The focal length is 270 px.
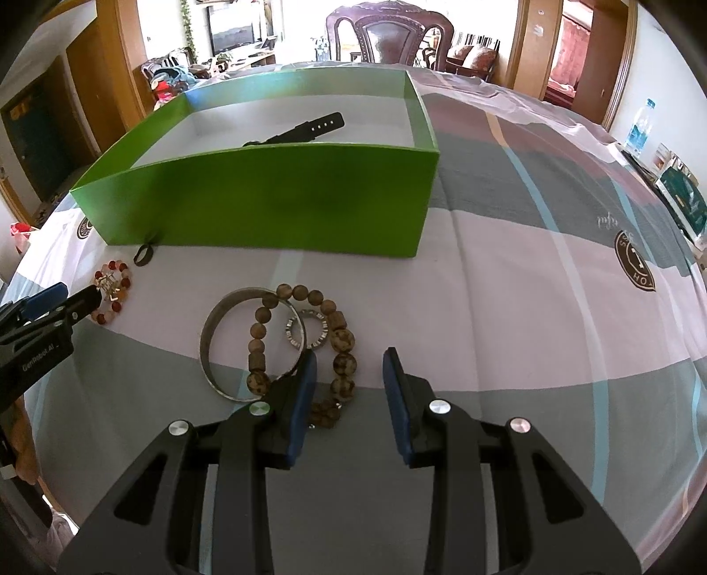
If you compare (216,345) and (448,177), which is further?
(448,177)

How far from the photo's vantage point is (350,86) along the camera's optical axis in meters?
0.239

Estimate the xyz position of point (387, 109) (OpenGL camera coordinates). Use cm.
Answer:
(4.2, 20.0, -25.5)

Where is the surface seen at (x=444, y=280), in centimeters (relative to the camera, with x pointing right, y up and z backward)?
(5.8, 0.4, -16.0)

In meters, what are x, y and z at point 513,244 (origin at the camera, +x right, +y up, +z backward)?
(0.123, 0.033, -0.177)

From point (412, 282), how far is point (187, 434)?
0.451 feet

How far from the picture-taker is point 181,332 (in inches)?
5.54

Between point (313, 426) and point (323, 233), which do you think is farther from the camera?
point (323, 233)

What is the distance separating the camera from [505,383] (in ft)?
0.403

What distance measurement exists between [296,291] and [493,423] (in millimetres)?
124

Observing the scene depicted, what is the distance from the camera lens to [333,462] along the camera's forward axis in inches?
4.16

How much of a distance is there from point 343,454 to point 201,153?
0.161m

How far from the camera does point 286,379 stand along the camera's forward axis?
95 mm

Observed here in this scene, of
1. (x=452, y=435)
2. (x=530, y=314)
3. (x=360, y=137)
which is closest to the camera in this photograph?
(x=452, y=435)

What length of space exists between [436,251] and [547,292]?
0.087 m

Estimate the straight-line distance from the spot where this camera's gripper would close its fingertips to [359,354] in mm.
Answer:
8

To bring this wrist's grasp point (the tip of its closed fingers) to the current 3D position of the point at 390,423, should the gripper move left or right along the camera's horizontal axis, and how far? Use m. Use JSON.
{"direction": "right", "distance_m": 0.018}

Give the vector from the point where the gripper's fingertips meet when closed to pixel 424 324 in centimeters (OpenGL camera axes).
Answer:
(3.9, 1.7, -1.5)

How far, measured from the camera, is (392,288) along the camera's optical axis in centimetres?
15.7

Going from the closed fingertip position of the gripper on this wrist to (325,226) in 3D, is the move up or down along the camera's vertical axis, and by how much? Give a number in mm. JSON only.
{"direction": "up", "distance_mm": 71}

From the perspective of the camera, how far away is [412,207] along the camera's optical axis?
13.3 centimetres

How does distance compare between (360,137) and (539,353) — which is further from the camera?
(360,137)

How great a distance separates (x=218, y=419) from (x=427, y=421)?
0.102m

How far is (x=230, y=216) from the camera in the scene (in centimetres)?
15.0

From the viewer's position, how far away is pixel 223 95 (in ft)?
0.802

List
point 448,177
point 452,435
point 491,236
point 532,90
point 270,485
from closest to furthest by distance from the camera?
1. point 452,435
2. point 270,485
3. point 491,236
4. point 448,177
5. point 532,90

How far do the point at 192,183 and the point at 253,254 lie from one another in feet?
0.207
